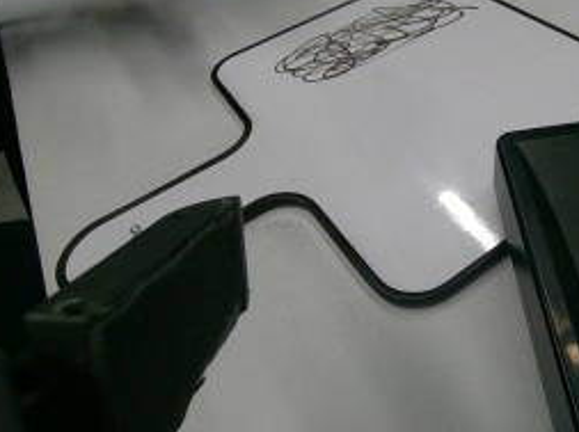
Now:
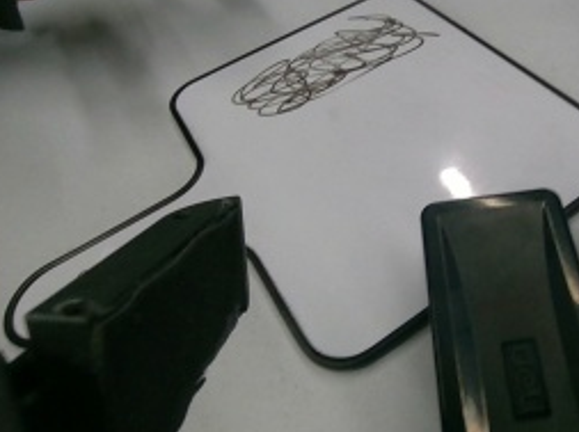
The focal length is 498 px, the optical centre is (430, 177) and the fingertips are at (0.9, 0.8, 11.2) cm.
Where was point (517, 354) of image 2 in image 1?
out of view
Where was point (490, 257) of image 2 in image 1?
[575, 175]
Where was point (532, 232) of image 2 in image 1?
out of view
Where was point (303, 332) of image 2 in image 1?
[372, 272]
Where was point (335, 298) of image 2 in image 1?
[402, 239]
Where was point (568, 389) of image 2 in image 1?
out of view
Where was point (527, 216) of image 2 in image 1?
out of view
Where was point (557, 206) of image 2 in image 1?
out of view
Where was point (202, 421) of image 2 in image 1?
[271, 362]
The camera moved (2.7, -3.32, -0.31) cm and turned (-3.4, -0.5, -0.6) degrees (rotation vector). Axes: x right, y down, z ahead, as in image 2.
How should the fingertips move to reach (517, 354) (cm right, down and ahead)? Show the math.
Same point in image 1: out of view, so can't triangulate
Estimated depth ~ 13.7 cm
Right of the camera = (x - centre x) * depth / focal length = (517 - 430) * 13.7 / 498 = 2.4 cm
Down from the camera = (y - centre y) * depth / focal length = (354 - 177) * 13.7 / 498 = 4.9 cm
From the fingertips = (right, down, depth) - fingertips = (2.4, 4.9, 13.7) - (0.9, 0.8, 11.2) = (1.5, 4.1, 2.5) cm
If I closed now, would that point be between the fingertips? no
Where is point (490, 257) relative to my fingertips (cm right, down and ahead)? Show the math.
Same point in image 1: (575, 175)
Lens distortion: small
Without the rotation = (575, 175) rotated by (3.4, 0.5, 0.6) degrees = (580, 147)
Disparity in y = 147 - 257 = -110 px
Pixels from centre = 147 - 177 = -30 px
Depth = (focal length * move down - pixels from centre * move ahead) / disparity = (498 * (-3.32) - (-30) * (-0.31)) / (-110) = (-1653.36 - 9.3) / (-110) = -1662.66 / (-110) = 15.1 cm
Right of the camera = (x - centre x) * depth / focal length = (490 - 430) * 15.1 / 498 = 1.8 cm
Down from the camera = (y - centre y) * depth / focal length = (257 - 177) * 15.1 / 498 = 2.4 cm
From the fingertips = (right, down, depth) - fingertips = (1.8, 2.4, 15.1) - (0.9, 0.8, 11.2) = (0.9, 1.6, 3.9) cm
If I closed now, would that point be between the fingertips? no
